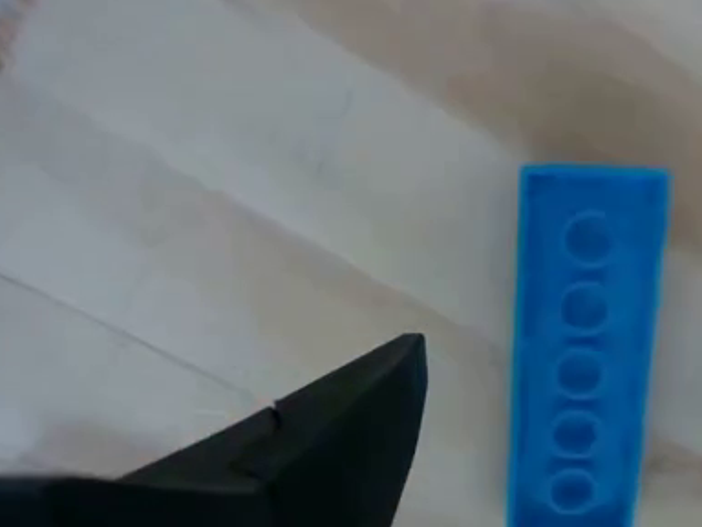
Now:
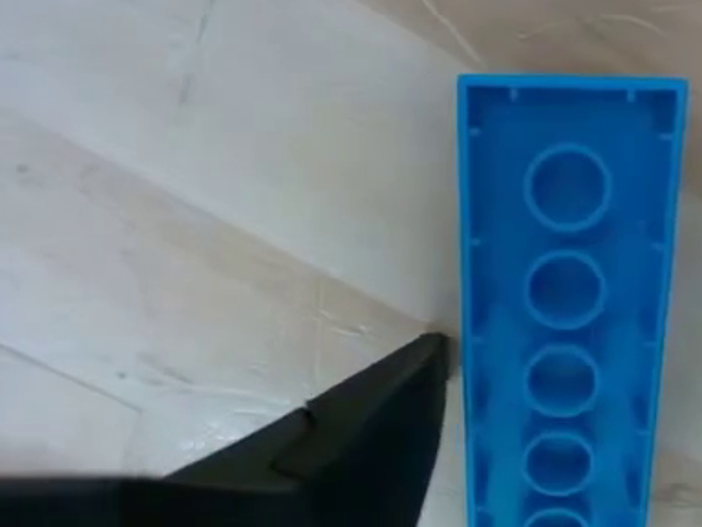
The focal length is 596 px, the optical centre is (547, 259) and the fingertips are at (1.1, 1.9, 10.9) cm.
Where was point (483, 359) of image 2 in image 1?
[527, 358]
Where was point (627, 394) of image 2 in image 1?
[625, 386]
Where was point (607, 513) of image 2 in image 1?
[609, 474]
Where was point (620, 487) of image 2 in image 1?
[619, 455]
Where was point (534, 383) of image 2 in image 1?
[561, 374]
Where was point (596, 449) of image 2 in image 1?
[603, 424]
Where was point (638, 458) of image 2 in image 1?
[632, 432]
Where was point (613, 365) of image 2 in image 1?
[615, 364]
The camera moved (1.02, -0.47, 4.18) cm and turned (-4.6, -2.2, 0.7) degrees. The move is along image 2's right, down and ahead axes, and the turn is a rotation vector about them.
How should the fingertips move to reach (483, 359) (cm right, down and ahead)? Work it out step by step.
Same point in image 1: (527, 358)
Lens distortion: small
With the camera's turn undone = (527, 358) rotated by (4.6, 2.2, -0.7) degrees = (551, 309)
Parallax in x = 551 − 483 = 68 px
Pixels from centre = 551 − 547 = 4 px
Depth = (focal length × move right − pixels from centre × move ahead) / parallax = (596 × 1.02 − 4 × 4.18) / 68 = (607.92 − 16.72) / 68 = 591.2 / 68 = 8.7 cm
Right of the camera = (x − centre x) × depth / focal length = (483 − 547) × 8.7 / 596 = -0.9 cm
Down from the camera = (y − centre y) × depth / focal length = (359 − 259) × 8.7 / 596 = 1.5 cm
From the fingertips = (right, down, depth) − fingertips = (-0.9, 1.5, 8.7) − (1.1, 1.9, 10.9) = (-2.0, -0.4, -2.2) cm
Between the fingers? maybe
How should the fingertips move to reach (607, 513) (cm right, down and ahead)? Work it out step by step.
Same point in image 1: (609, 474)
Lens distortion: small
With the camera's turn undone = (609, 474) rotated by (4.6, 2.2, -0.7) degrees = (633, 421)
Parallax in y = 421 − 513 = -92 px
Pixels from centre = 421 − 259 = 162 px
Depth = (focal length × move down − pixels from centre × move ahead) / parallax = (596 × (-0.47) − 162 × 4.18) / (-92) = (-280.12 − 677.16) / (-92) = -957.28 / (-92) = 10.4 cm
Right of the camera = (x − centre x) × depth / focal length = (607 − 547) × 10.4 / 596 = 1.0 cm
Down from the camera = (y − centre y) × depth / focal length = (513 − 259) × 10.4 / 596 = 4.4 cm
From the fingertips = (right, down, depth) − fingertips = (1.0, 4.4, 10.4) − (1.1, 1.9, 10.9) = (-0.1, 2.5, -0.5) cm
Between the fingers? no
